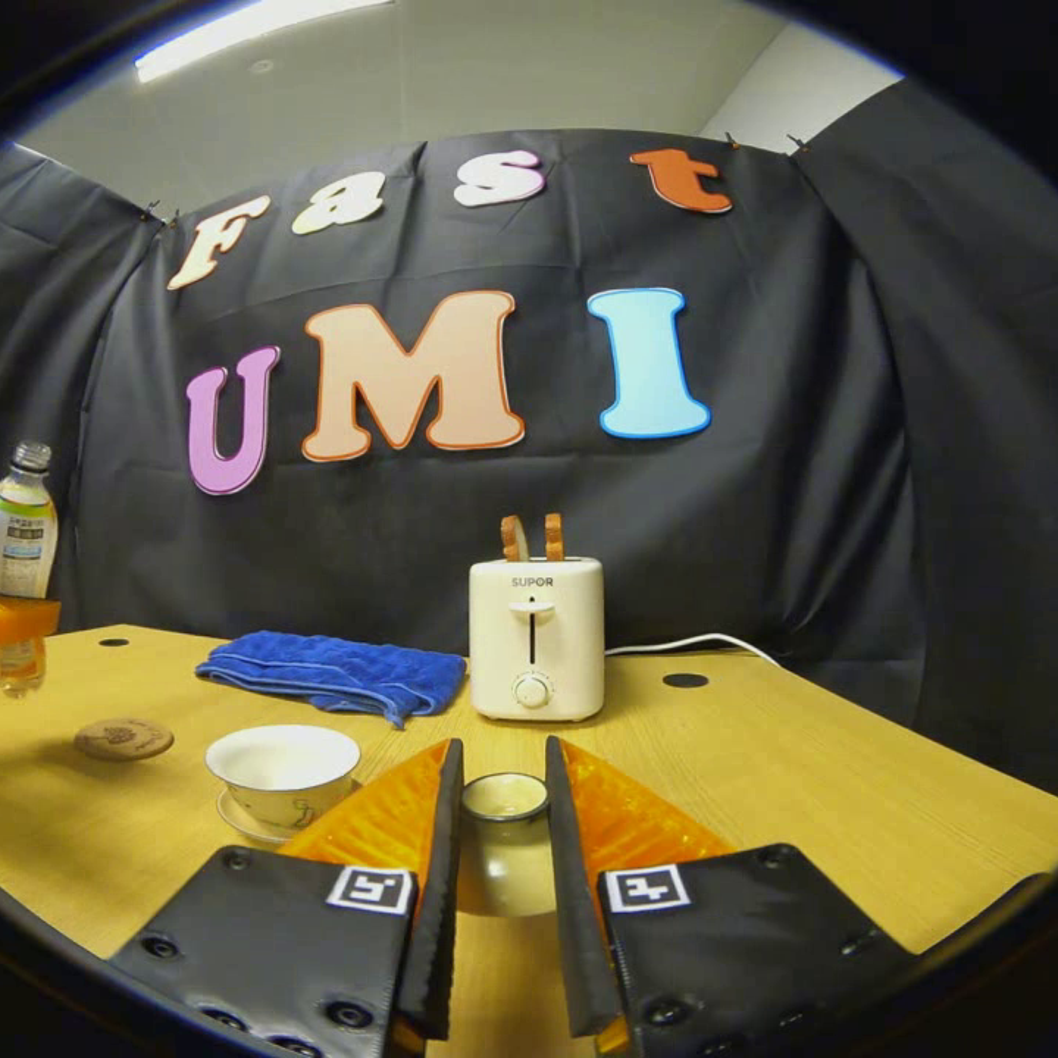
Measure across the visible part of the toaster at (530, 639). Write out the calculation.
True span ≈ 12.4 cm
Edge pixels: (469, 639), (603, 639)
Span in pixels = 603 - 469 = 134 px
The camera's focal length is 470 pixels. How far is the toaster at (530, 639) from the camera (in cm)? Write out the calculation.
Distance from the camera = focal length * true span / span in pixels = 470 * 12.4 / 134 = 43.5 cm
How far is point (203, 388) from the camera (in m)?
0.822
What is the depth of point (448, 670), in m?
0.529
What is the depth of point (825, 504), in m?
0.589
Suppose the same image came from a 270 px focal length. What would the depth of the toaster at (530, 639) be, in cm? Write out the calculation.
Distance from the camera = focal length * true span / span in pixels = 270 * 12.4 / 134 = 25.0 cm
